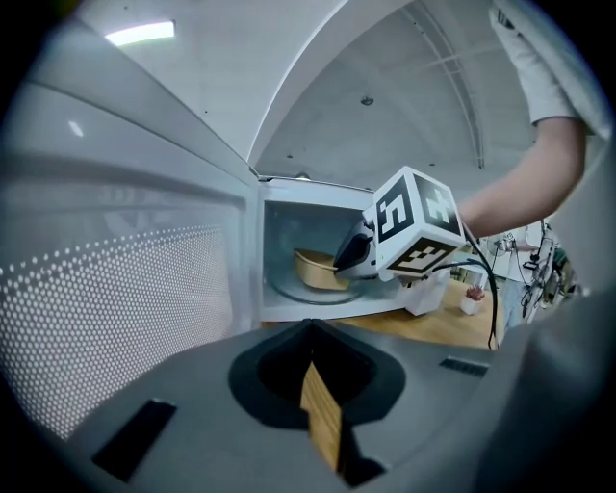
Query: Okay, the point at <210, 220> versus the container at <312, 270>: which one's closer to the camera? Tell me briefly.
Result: Closer: the point at <210, 220>
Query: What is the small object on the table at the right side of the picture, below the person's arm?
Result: It looks like a small potted plant with reddish leaves in a white pot.
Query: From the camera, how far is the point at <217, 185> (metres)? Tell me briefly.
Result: Approximately 0.09 metres.
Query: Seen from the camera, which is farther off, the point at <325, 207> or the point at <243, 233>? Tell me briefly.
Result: Looks like the point at <325, 207>.
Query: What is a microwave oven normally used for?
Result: It is normally used for heating or cooking food quickly.
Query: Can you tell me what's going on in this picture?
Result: A wide-angle gripper camera shows a person's arm guiding another gripper, with a black-and-white marker cube on it, at a tan container inside an open microwave.
